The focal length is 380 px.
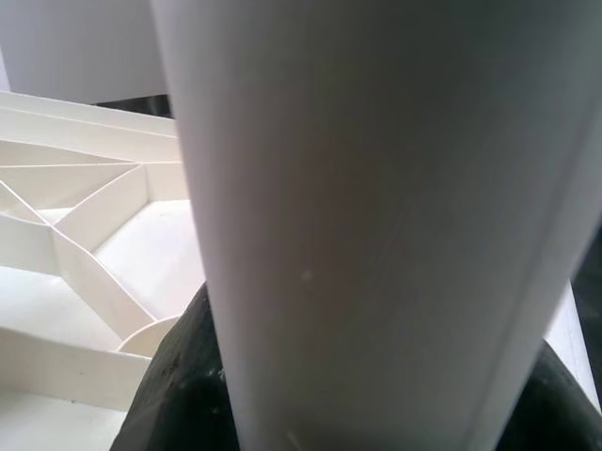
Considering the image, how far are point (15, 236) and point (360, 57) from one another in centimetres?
24.3

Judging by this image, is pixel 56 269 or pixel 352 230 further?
pixel 56 269

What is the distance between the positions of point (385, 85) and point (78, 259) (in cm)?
20.9

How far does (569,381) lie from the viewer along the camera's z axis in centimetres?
6.3

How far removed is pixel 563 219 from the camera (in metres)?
0.058

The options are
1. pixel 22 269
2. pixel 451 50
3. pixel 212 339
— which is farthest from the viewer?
pixel 22 269

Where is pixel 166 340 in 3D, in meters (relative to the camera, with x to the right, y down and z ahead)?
(-0.024, 0.021, 0.067)

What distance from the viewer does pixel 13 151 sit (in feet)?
1.024

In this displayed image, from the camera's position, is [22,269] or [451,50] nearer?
[451,50]

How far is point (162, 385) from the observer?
58mm

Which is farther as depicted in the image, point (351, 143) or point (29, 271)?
point (29, 271)

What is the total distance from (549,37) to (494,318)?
0.123ft

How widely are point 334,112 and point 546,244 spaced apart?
4.1cm

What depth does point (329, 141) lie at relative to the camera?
1.81 inches

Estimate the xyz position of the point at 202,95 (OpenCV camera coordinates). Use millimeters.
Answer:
(-14, -17, 52)

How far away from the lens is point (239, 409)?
0.063 meters

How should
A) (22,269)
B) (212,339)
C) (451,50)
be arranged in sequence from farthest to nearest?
(22,269)
(212,339)
(451,50)

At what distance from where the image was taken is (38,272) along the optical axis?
215 mm

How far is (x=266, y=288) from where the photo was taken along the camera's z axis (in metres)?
0.056

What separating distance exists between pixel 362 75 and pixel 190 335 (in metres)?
0.048

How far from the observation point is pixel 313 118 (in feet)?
0.149

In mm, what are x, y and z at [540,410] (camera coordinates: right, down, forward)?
(39, 31, 62)
